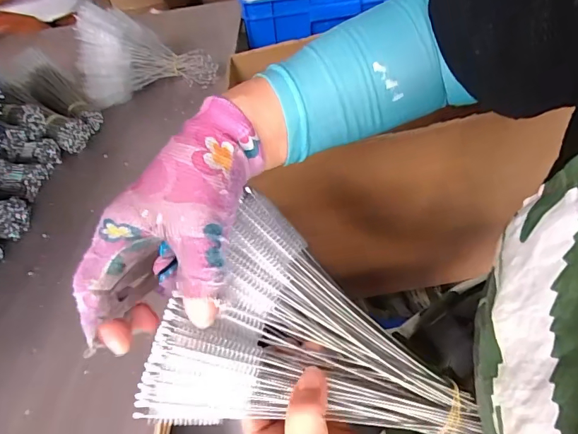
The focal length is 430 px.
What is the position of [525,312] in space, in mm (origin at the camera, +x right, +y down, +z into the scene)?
(112, 45, 207)

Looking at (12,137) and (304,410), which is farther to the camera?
(12,137)

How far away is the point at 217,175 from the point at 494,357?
0.569ft

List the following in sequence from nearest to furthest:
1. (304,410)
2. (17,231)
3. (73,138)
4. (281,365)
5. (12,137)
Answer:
(304,410), (281,365), (17,231), (12,137), (73,138)

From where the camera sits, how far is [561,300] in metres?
0.191

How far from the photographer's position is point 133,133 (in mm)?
649

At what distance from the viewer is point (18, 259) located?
1.542ft

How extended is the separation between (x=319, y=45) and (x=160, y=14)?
99.2 centimetres

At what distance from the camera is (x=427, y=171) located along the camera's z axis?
2.221 ft

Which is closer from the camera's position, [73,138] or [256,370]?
[256,370]

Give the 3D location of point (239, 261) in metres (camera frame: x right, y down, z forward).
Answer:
(-0.030, 0.027, 0.260)

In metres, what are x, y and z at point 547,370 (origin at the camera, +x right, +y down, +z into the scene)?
(0.111, 0.066, 0.188)

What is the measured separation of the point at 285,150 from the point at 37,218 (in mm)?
386

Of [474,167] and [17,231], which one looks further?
[474,167]

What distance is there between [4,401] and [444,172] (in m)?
0.622

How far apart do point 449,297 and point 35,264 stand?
0.428 metres

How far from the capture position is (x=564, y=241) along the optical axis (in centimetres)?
19.4

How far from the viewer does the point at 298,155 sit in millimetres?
299

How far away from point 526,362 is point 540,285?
0.118ft

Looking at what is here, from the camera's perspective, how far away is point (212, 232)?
23.1 cm

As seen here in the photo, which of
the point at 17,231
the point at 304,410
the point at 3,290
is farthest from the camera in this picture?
the point at 17,231

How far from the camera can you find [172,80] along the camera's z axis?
2.391 ft

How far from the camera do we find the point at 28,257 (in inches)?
18.56
